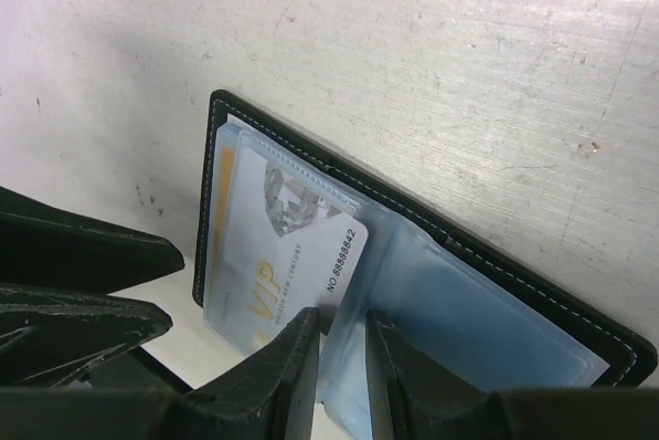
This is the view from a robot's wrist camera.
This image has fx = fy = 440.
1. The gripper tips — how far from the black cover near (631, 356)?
0.084 m.
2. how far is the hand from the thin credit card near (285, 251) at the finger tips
0.030 m.
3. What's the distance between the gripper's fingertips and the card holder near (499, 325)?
0.054 m.
